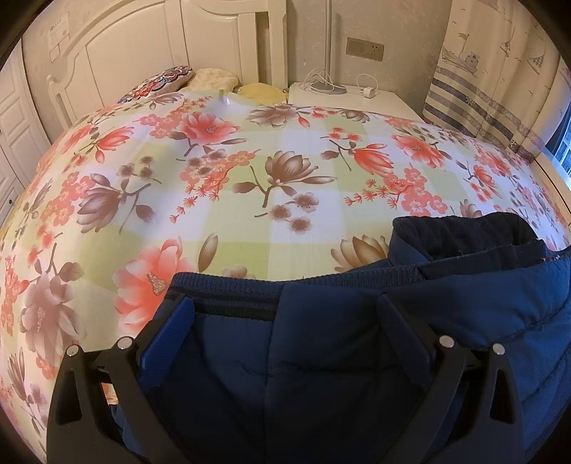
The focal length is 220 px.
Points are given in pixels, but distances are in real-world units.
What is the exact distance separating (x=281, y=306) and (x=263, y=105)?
1.102ft

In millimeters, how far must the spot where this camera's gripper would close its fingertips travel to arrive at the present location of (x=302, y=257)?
37

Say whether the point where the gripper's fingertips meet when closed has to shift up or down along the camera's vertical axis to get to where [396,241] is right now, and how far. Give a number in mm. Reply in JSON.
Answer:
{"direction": "up", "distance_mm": 31}

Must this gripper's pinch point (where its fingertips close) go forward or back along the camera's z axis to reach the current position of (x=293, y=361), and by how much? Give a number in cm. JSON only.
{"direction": "back", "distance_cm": 3.5}

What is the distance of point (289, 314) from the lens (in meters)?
0.107

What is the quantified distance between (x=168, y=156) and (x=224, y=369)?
0.221m

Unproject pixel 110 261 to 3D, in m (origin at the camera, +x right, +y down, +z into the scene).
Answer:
(-0.143, 0.020, 0.139)

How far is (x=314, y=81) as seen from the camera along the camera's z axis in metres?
0.814

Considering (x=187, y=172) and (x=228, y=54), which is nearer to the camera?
(x=187, y=172)

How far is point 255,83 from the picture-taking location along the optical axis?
0.789 meters

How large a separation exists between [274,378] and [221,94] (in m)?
0.399

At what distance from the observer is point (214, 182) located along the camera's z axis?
0.683ft

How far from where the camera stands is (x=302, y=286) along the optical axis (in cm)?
11.4

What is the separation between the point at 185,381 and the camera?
0.090 meters

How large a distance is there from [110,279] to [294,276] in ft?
0.484

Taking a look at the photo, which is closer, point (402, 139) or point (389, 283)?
point (389, 283)

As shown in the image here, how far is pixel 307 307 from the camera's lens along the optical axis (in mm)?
108

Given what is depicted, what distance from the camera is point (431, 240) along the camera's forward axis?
0.418 feet

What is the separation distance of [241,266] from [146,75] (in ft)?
3.937

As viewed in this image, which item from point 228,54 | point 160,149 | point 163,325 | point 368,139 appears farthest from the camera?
point 228,54

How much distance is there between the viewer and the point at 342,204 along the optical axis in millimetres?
190

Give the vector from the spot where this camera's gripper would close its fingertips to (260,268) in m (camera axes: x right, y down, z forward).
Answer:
(-0.017, -0.012, 0.024)

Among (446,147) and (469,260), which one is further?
(446,147)

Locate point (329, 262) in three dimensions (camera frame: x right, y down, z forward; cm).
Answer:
(3.2, 1.9, 15.7)

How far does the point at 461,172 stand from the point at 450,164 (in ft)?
0.069

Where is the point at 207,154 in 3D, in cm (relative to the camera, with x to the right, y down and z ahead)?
(-9.1, -9.6, 23.6)

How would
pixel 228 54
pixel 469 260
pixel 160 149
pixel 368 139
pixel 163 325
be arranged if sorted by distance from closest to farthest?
pixel 163 325
pixel 469 260
pixel 160 149
pixel 368 139
pixel 228 54
